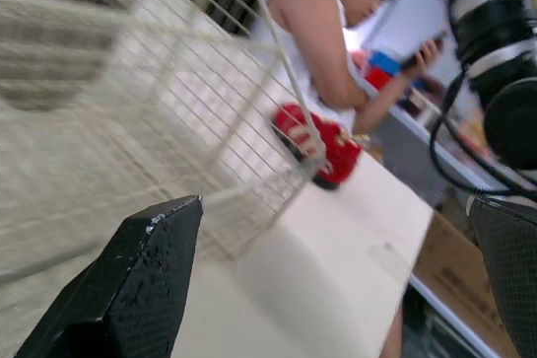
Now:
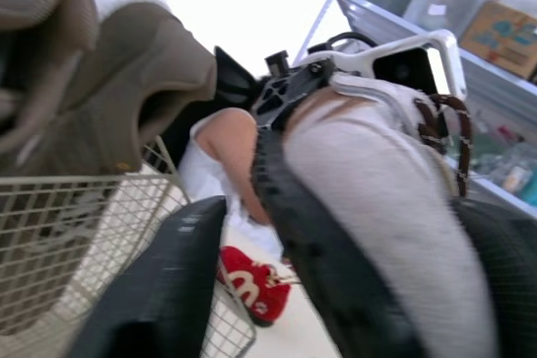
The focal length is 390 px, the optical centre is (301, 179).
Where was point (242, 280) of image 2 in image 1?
[308, 136]
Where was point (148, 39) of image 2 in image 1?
out of view
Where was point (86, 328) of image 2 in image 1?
on the gripper
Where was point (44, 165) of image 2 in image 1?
out of view
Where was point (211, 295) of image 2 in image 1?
on the gripper
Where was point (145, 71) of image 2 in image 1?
out of view
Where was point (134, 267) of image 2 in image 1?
on the gripper
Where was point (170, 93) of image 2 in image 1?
out of view
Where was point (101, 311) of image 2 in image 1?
on the gripper
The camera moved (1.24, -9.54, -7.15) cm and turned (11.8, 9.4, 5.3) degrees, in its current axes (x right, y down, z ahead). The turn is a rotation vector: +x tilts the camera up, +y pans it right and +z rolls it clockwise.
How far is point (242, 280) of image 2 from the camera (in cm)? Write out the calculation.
Same point in image 1: (308, 136)
Lens distortion: small
Corrected for the turn = (308, 136) rotated by (-11.8, -9.4, -5.3) degrees = (243, 219)
Shift in y = 219 - 280 = -61 px
Pixels from centre = 219 - 179 = 40 px
Depth = (focal length * move down - pixels from centre * move ahead) / shift = (390 * (-9.54) - 40 * (-7.15)) / (-61) = (-3720.6 - (-286)) / (-61) = -3434.6 / (-61) = 56.3 cm
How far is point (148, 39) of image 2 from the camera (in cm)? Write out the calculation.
Same point in image 1: out of view, so can't triangulate
Estimated depth ~ 23.4 cm
